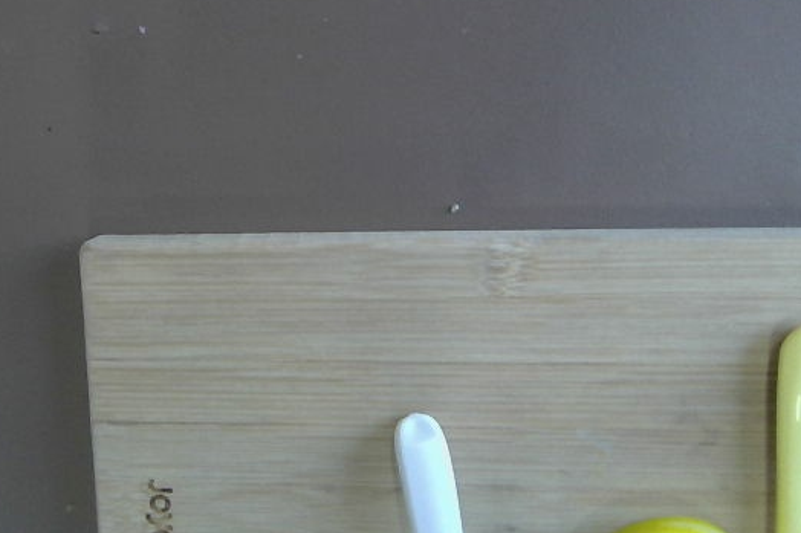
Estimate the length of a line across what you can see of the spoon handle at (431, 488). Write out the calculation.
Real span ≈ 1.8 cm
Edge pixels: (402, 494), (455, 485)
Apparent span = √((455 - 402)² + (494 - 485)²) = 54 px
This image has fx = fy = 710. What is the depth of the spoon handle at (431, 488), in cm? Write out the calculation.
Depth = focal length × real span / apparent span = 710 × 1.8 / 54 = 23.7 cm
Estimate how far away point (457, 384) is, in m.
0.235
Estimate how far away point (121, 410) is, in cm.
24.5
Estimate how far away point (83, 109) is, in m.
0.252
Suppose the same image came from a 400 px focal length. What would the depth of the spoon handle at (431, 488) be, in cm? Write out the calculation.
Depth = focal length × real span / apparent span = 400 × 1.8 / 54 = 13.3 cm
